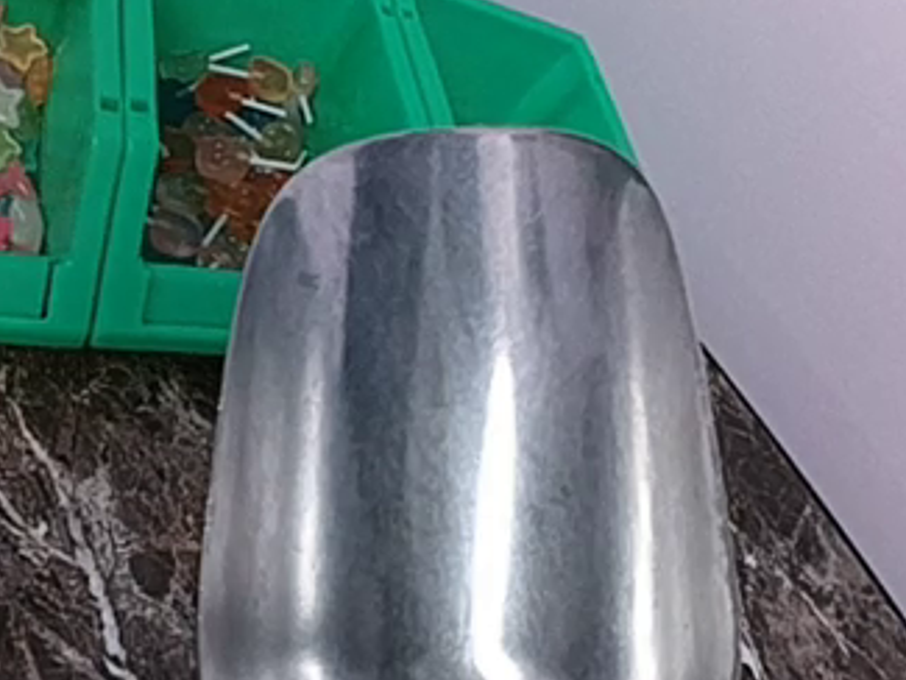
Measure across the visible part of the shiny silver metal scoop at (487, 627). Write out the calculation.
Real size ≈ 5.4 cm
Edges: (202, 627), (734, 627)
Size in the image = 734 - 202 = 532 px
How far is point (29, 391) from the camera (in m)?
0.30
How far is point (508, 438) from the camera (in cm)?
9.1
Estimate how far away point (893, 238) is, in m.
0.46
